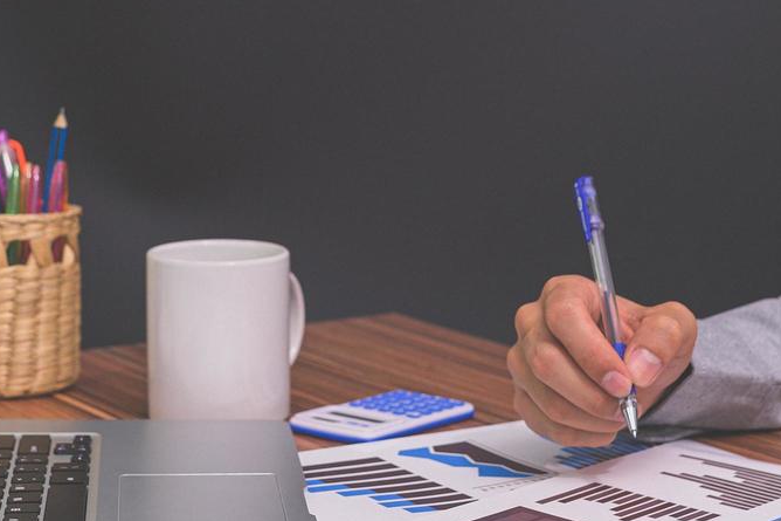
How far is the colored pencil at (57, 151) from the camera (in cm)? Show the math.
Opposite edges: (58, 110), (55, 204)
Real span across the view ~ 6.8 cm
Apparent span = sqrt((58 - 55)**2 + (204 - 110)**2) = 94 px
Focal length ~ 1570 px
Depth = focal length * real span / apparent span = 1570 * 6.8 / 94 = 113.6 cm
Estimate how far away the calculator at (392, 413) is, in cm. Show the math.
Opposite edges: (298, 435), (466, 401)
Real span across the view ~ 11.3 cm
Apparent span = sqrt((466 - 298)**2 + (435 - 401)**2) = 171 px
Depth = focal length * real span / apparent span = 1570 * 11.3 / 171 = 103.7 cm
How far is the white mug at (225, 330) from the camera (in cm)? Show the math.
Opposite edges: (225, 238), (225, 420)
Real span across the view ~ 11.8 cm
Apparent span = 420 - 238 = 182 px
Depth = focal length * real span / apparent span = 1570 * 11.8 / 182 = 101.8 cm
